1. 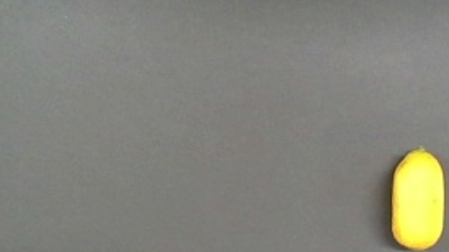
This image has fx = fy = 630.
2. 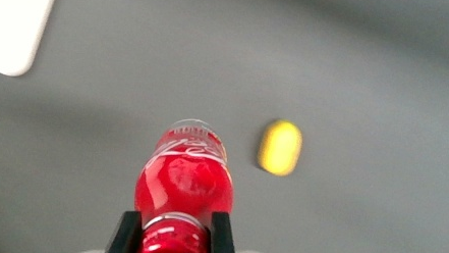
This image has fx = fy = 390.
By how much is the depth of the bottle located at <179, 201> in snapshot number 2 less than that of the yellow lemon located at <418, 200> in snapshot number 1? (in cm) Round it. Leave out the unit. 37
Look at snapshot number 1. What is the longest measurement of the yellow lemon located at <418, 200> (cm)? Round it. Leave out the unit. 9
